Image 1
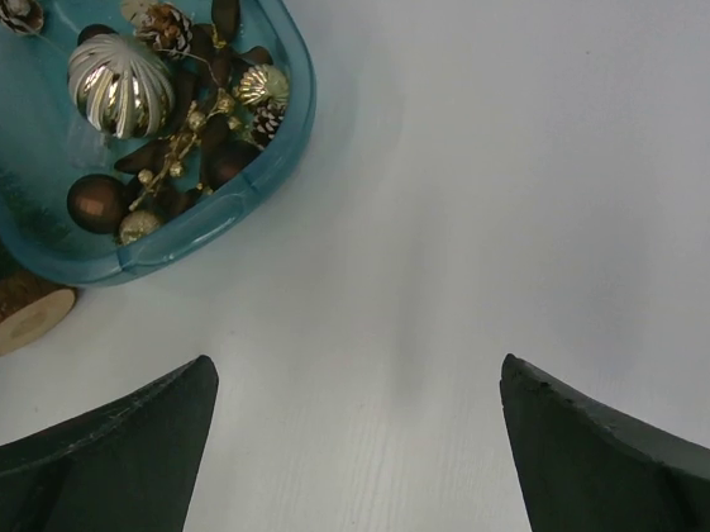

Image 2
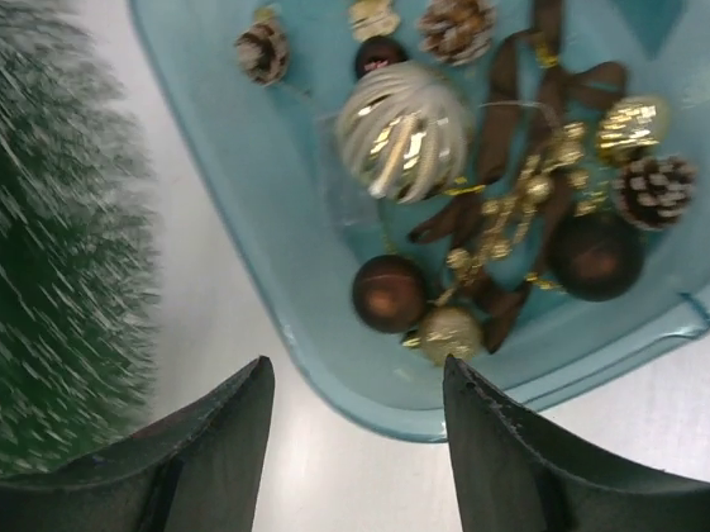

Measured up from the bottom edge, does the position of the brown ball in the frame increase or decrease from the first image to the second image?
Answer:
Decrease
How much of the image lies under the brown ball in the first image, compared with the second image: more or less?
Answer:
More
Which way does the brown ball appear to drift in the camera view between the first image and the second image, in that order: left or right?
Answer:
Right
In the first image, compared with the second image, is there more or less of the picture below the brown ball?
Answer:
More
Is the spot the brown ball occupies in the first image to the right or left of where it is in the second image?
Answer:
Left
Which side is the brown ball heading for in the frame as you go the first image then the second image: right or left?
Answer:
Right
